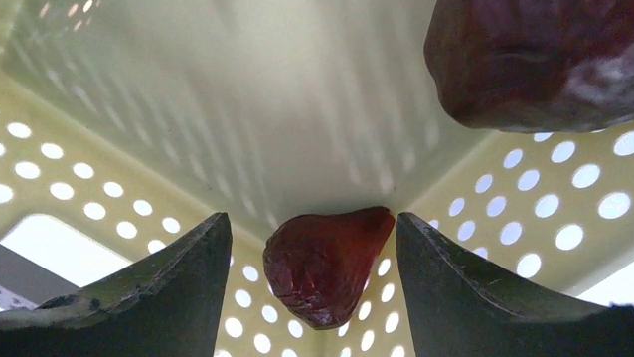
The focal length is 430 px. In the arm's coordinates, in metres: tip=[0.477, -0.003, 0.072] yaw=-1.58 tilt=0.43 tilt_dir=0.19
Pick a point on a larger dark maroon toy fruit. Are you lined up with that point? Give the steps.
Larger dark maroon toy fruit: at (585, 19)
Going straight down, the gripper lands at: (323, 155)
Offset right in the image ~ 0.064 m
Offset up in the image ~ 0.070 m
Image right, in the arm's axes = (cos(yaw), sin(yaw)) = (cos(-1.58), sin(-1.58)) = (-0.009, -1.000)
Image up, in the arm's axes = (-sin(yaw), cos(yaw)) = (1.000, -0.009)
Move = offset right * image right + offset up * image up = 0.064 * (-0.009, -1.000) + 0.070 * (1.000, -0.009) = (0.069, -0.065) m
New position = tip + move = (0.477, -0.003) + (0.069, -0.065) = (0.546, -0.068) m
Distance to move = sqrt(0.069**2 + (-0.065)**2) = 0.095 m
Lined up (within 0.02 m)? 0.095 >= 0.02, so no
